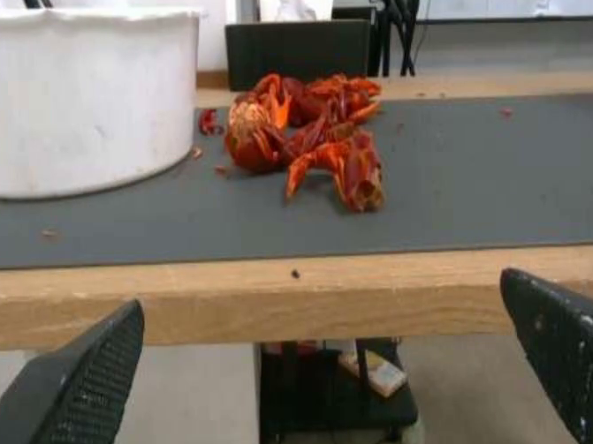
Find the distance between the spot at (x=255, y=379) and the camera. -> Estimated at 103.7 centimetres.
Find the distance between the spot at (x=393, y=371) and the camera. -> Estimated at 125.0 centimetres.
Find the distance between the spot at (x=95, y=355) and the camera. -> Estimated at 9.1 centimetres.
